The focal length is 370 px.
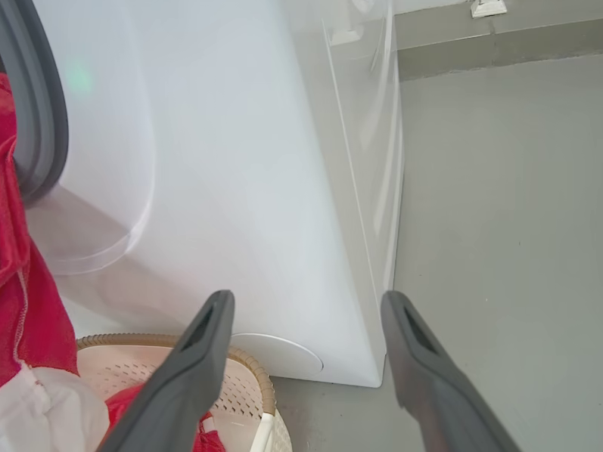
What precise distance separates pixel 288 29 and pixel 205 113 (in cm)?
6.2

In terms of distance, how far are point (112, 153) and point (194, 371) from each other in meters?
0.226

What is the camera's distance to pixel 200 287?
1.079 feet

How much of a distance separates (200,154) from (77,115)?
0.095 m

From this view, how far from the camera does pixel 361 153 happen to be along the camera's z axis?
0.289 metres

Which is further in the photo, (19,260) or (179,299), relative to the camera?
(179,299)

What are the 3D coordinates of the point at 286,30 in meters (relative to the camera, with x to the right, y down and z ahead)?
(-0.006, -0.082, 0.157)

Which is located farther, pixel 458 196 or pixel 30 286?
pixel 458 196

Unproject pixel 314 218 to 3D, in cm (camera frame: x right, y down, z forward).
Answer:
(0.8, -0.5, 23.6)

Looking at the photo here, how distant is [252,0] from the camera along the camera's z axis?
150mm

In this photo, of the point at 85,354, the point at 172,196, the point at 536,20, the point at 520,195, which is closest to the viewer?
the point at 172,196

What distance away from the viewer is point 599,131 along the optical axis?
2.072 feet

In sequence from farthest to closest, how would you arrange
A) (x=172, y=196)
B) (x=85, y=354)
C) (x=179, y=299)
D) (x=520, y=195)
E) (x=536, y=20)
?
(x=536, y=20), (x=520, y=195), (x=85, y=354), (x=179, y=299), (x=172, y=196)

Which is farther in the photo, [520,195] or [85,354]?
[520,195]

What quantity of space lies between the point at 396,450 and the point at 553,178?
48.0 cm

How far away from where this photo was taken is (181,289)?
13.39 inches

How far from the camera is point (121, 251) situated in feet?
1.034

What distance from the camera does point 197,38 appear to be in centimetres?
16.6

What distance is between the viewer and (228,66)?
0.567 feet

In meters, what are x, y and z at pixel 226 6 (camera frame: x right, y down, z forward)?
(-0.031, -0.091, 0.154)

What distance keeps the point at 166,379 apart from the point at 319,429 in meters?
0.405

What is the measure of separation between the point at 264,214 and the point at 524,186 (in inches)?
20.50

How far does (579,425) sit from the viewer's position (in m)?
0.352
